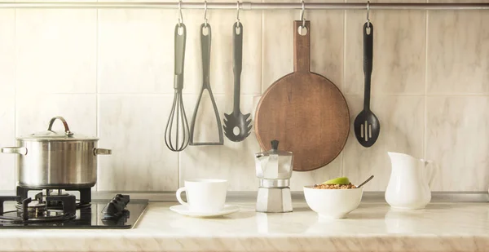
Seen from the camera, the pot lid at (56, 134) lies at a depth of 215cm.
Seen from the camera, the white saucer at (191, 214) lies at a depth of 204cm.
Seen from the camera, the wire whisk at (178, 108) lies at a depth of 231cm.
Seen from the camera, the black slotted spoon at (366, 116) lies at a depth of 234cm.
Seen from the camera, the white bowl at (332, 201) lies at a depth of 203cm.
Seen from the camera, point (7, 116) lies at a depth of 234cm.
